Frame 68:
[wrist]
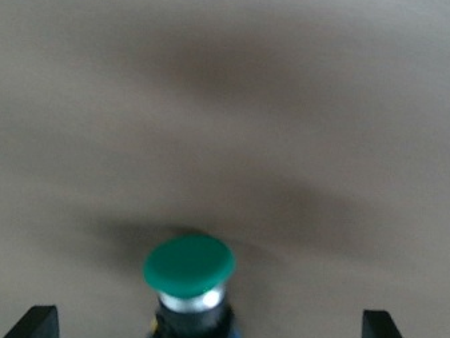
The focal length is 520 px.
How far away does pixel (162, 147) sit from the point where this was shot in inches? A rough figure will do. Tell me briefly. Close to 9 inches.
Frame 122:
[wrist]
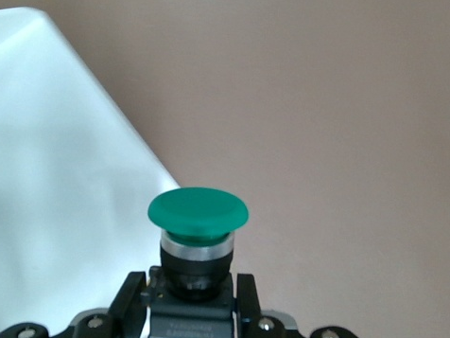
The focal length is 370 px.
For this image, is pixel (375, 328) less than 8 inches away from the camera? No.
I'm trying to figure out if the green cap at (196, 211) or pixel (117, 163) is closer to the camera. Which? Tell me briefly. Should be the green cap at (196, 211).
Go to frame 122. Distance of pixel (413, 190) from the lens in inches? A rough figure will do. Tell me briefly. 17 inches, roughly.
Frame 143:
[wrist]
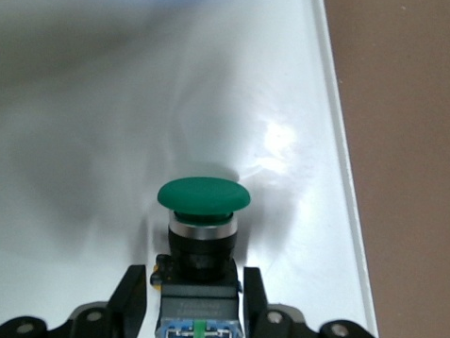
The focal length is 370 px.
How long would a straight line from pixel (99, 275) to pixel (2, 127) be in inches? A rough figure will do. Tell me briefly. They're about 3 inches apart.
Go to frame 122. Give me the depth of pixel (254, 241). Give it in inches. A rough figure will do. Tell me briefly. The camera is 16 inches from pixel (254, 241).
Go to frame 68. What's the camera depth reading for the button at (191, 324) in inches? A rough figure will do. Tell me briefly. It's about 9 inches away.
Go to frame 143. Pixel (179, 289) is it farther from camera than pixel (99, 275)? No.
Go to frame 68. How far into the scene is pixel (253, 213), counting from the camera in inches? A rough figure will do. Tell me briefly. It's 9 inches away.
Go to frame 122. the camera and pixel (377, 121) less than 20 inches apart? Yes.
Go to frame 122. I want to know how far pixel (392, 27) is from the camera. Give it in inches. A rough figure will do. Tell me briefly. That's 17 inches.
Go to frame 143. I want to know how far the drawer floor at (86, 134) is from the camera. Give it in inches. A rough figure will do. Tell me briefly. 7 inches, roughly.
